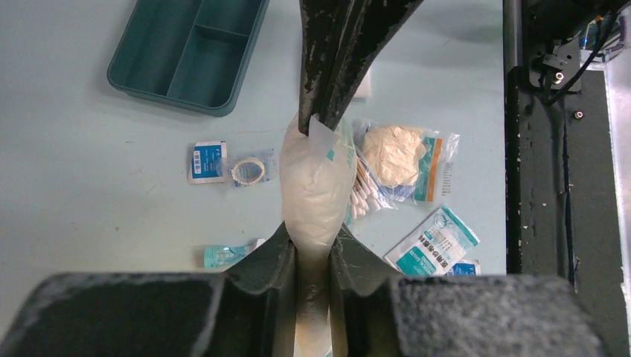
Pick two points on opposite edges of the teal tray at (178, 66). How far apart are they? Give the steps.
Physical size ~ 16.1 cm
Edge pixels: (125, 29), (249, 60)
Apparent size = sqrt((249 - 125)**2 + (60 - 29)**2) = 128 px
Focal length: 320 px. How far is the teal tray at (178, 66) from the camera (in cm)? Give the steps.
Depth = focal length * physical size / apparent size = 320 * 16.1 / 128 = 40.2 cm
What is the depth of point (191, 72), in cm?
40.5
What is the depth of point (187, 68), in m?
0.403
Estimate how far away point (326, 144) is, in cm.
9.8
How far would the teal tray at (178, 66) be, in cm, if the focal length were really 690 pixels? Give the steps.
Depth = focal length * physical size / apparent size = 690 * 16.1 / 128 = 86.8 cm
